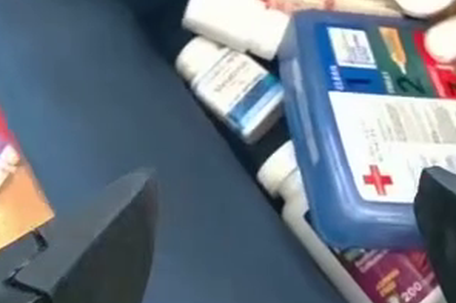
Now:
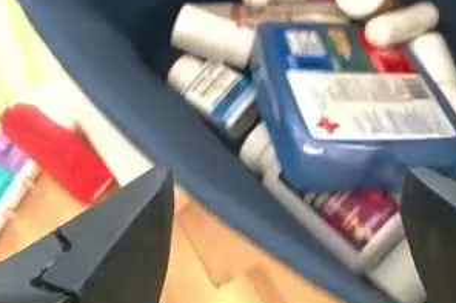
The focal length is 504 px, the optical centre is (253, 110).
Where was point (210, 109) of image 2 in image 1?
[225, 110]
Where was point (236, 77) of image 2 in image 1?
[260, 72]
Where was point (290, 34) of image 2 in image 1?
[334, 33]
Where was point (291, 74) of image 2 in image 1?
[334, 95]
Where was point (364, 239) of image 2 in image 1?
out of view
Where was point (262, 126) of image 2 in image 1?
[290, 146]
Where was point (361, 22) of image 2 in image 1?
[419, 21]
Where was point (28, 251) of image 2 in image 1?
on the gripper
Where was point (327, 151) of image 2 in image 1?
[372, 213]
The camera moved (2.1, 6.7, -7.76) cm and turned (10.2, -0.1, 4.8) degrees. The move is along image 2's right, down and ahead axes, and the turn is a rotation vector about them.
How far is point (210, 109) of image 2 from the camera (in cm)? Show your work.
In image 1: (225, 110)
Lens distortion: small
With the camera's turn undone = (225, 110) rotated by (-10.2, 0.1, -4.8) degrees = (229, 203)
Disparity in y = 203 - 109 = 94 px
Pixels from centre = 203 - 110 = 93 px
Depth = (focal length * move down - pixels from centre * move ahead) / disparity = (504 * 6.7 - 93 * (-7.76)) / 94 = (3376.8 - (-721.68)) / 94 = 4098.48 / 94 = 43.6 cm
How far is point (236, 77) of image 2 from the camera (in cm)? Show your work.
In image 1: (260, 72)
Lens distortion: small
With the camera's turn undone = (260, 72) rotated by (-10.2, 0.1, -4.8) degrees = (261, 161)
Disparity in y = 161 - 77 = 84 px
Pixels from centre = 161 - 110 = 51 px
Depth = (focal length * move down - pixels from centre * move ahead) / disparity = (504 * 6.7 - 51 * (-7.76)) / 84 = (3376.8 - (-395.76)) / 84 = 3772.56 / 84 = 44.9 cm
